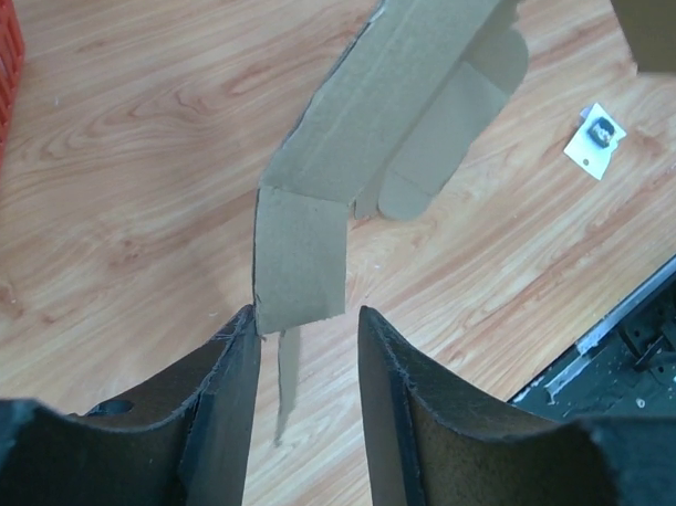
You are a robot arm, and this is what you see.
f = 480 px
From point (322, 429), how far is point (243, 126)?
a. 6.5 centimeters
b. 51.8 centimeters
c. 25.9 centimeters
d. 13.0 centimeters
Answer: c.
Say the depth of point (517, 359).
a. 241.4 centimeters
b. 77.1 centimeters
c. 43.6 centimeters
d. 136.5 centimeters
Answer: c.
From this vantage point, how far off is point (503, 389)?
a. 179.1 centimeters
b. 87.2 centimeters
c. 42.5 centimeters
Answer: c.
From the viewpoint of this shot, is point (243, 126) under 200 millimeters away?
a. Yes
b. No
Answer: b.
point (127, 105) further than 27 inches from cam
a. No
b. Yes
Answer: a.
